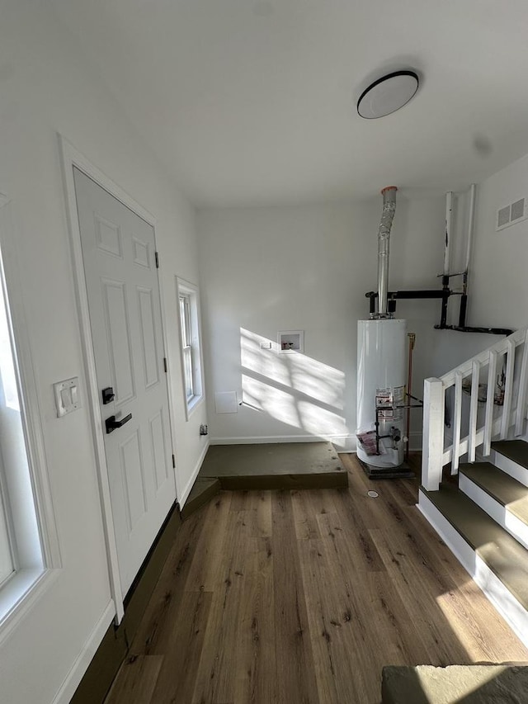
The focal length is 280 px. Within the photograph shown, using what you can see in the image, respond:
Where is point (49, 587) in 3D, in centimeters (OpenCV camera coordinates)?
(-70, 76, 90)

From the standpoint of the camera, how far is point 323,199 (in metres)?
2.74

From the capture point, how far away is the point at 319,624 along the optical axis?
1.39m

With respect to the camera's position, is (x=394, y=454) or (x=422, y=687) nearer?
(x=422, y=687)

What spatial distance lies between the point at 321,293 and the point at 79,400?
2418 millimetres

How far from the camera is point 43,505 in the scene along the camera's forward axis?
2.89 feet

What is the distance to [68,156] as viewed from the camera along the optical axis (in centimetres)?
104

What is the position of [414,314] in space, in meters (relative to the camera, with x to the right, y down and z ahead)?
(1.62, -0.40, 2.97)

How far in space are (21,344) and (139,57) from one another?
51.4 inches

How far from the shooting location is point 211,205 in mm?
2771

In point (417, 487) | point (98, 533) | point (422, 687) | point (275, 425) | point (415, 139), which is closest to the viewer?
point (422, 687)

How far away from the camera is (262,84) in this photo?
1354 mm

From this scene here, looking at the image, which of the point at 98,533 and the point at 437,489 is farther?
the point at 437,489

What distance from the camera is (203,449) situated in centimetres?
285

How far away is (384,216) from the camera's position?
8.39 ft

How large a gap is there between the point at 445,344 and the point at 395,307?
0.66m

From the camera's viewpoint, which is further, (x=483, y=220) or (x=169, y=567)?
(x=483, y=220)

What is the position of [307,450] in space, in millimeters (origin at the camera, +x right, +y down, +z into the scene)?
(458, 1039, 2922)

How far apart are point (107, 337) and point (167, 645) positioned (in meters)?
1.49

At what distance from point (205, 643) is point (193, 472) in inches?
48.5

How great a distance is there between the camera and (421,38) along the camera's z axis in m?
1.14

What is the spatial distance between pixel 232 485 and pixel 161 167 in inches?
104

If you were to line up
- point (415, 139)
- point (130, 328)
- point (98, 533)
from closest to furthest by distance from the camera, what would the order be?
point (98, 533), point (130, 328), point (415, 139)
